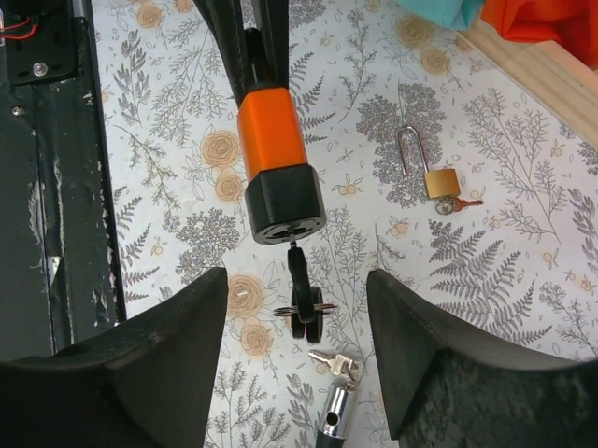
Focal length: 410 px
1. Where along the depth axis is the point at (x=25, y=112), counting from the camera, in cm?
41.1 cm
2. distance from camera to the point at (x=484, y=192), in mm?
391 mm
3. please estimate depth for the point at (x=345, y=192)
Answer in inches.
15.5 in
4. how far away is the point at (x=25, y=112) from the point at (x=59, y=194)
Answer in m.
0.096 m
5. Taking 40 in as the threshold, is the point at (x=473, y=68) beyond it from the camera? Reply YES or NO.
NO
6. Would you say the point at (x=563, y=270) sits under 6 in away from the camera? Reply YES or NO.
NO
